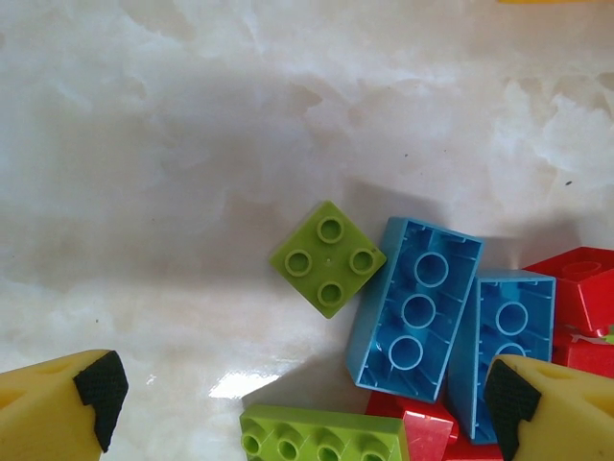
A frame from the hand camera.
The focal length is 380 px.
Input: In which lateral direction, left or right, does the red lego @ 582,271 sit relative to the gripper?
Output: Should be right.
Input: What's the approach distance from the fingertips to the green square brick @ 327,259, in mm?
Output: About 48 mm.
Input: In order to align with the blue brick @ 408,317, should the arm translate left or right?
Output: Right, I think.
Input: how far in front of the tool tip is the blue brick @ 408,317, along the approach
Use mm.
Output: Roughly 43 mm ahead of the tips.
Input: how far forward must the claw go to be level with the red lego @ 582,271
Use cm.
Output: Roughly 5.6 cm.
